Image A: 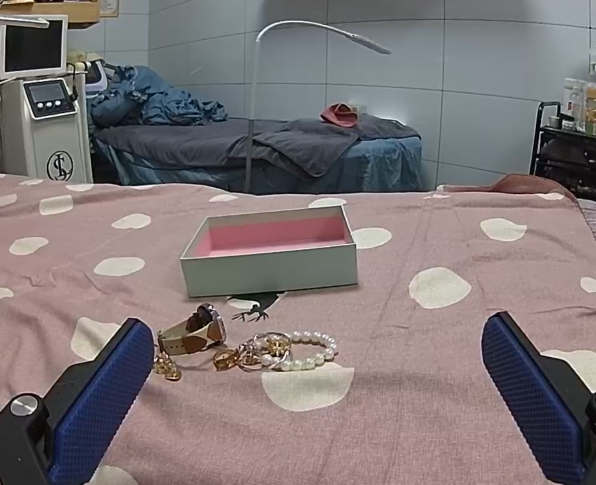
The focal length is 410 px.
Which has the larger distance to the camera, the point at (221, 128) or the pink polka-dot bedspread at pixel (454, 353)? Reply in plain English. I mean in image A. The point at (221, 128), it's more distant.
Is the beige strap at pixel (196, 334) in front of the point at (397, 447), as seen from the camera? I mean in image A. No.
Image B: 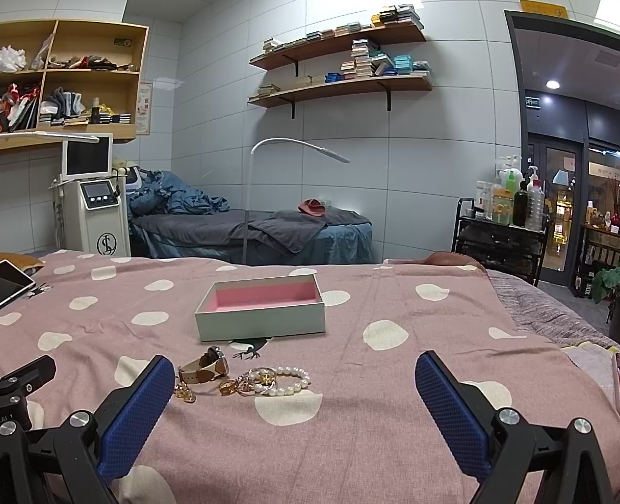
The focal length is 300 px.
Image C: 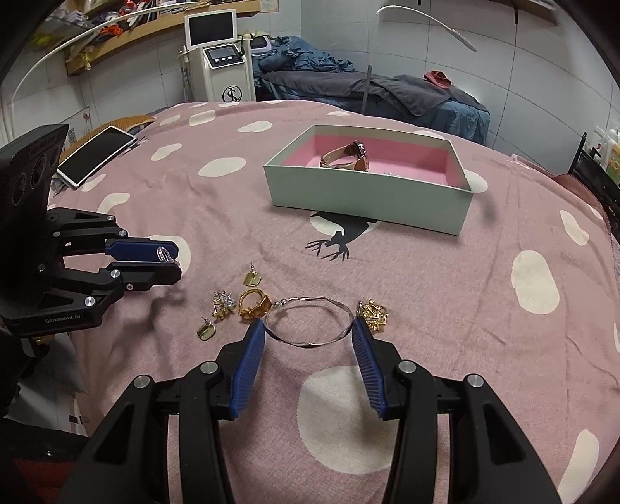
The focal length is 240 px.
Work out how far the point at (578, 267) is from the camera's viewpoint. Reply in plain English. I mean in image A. It's roughly 0.418m from the lens.
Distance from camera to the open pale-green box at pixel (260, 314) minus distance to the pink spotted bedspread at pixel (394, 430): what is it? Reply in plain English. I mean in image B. Approximately 0.202m.
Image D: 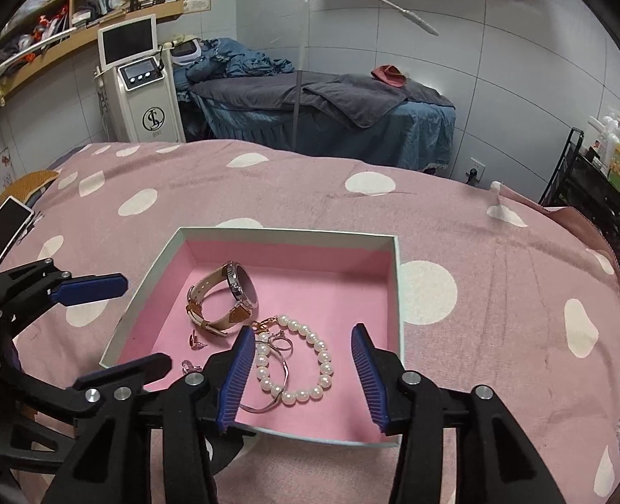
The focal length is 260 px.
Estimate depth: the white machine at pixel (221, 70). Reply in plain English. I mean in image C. It's roughly 1.001m from the lens.
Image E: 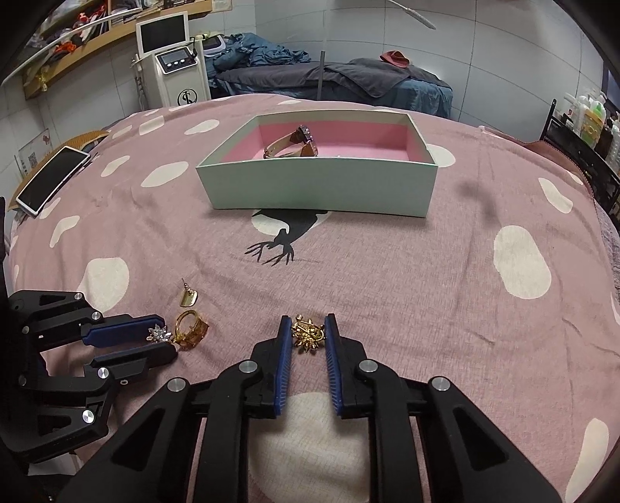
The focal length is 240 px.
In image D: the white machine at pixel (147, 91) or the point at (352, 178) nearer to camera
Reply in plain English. Closer: the point at (352, 178)
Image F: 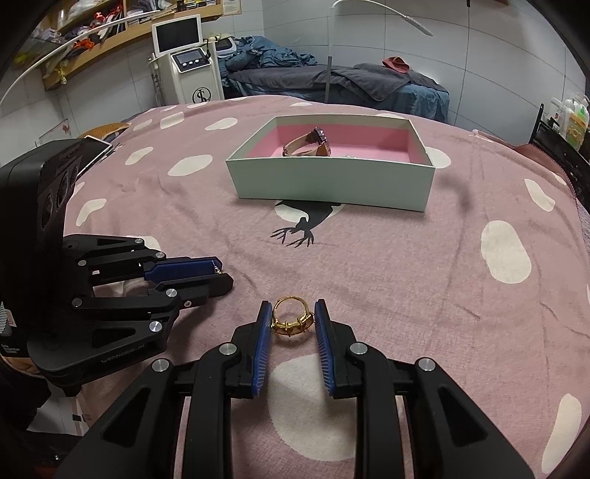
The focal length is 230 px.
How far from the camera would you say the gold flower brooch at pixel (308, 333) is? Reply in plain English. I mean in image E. I'd estimate 0.120m.
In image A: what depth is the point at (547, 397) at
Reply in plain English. About 0.072m from the camera.
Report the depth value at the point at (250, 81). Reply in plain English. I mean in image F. About 1.270m from the camera.
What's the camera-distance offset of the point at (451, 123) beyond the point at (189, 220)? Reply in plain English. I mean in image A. Around 0.829m deeper.
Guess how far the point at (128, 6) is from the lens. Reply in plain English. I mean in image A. It's roughly 2.568m from the lens.
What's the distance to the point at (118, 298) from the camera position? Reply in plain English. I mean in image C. Roughly 0.111m.
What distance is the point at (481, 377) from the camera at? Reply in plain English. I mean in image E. I'd say 0.089m.
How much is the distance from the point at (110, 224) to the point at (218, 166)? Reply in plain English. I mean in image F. I'd say 0.167m.
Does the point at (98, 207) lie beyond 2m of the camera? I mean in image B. No.
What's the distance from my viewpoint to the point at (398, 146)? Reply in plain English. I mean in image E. Roughly 0.263m from the viewpoint.
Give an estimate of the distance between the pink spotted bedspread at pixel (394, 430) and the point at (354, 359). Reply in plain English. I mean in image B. I'd say 0.134m.
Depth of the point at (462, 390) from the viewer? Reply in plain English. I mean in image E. Somewhere near 0.088m.
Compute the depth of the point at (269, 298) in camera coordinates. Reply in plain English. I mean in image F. Maybe 0.149m.
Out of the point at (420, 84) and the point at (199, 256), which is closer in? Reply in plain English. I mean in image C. The point at (199, 256), I think.
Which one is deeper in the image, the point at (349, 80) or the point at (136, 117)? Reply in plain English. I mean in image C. My answer is the point at (349, 80).
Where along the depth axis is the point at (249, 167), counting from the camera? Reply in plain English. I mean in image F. 0.207m or so.
